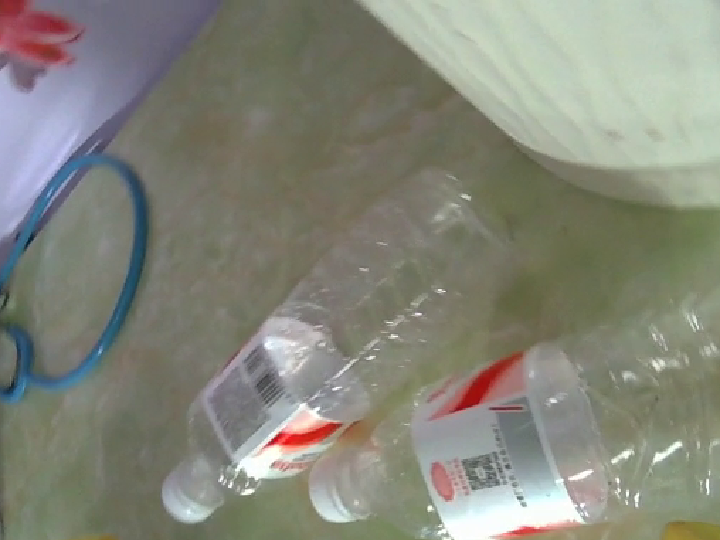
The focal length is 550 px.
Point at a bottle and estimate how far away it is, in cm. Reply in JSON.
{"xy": [406, 282], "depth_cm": 22.0}
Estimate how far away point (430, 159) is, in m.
0.288
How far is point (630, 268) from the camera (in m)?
0.227
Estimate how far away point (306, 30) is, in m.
0.353
